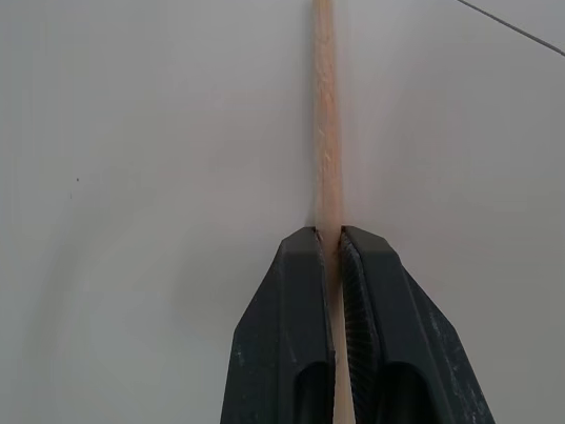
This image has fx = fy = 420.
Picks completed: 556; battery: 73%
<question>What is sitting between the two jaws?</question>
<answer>A thin, light-coloured wooden stick is between the two jaws.</answer>
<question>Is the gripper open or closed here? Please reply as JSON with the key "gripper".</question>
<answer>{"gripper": "closed"}</answer>
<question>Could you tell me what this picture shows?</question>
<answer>A black two-jawed gripper is holding a thin, pale wooden stick against a plain whitish background.</answer>
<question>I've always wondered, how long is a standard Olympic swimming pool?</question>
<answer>An Olympic swimming pool is 50 metres long.</answer>
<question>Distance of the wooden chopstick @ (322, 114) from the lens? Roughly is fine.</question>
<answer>~11cm.</answer>
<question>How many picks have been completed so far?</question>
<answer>556 picks</answer>
